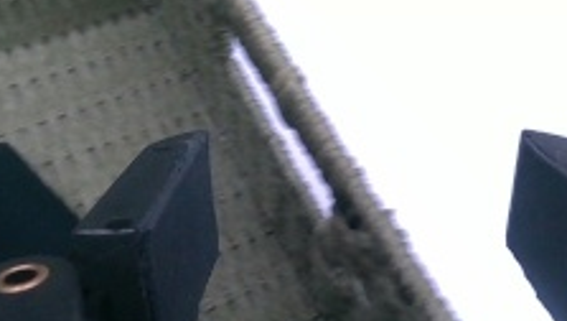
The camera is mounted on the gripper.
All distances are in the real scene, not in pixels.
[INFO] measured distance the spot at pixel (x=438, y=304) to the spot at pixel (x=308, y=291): 11.4 cm
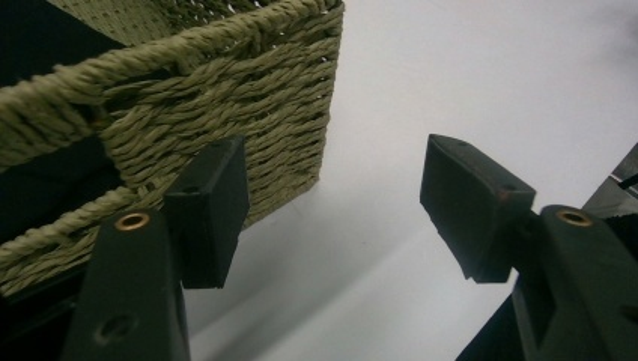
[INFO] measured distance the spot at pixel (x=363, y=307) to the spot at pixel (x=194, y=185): 11.9 cm
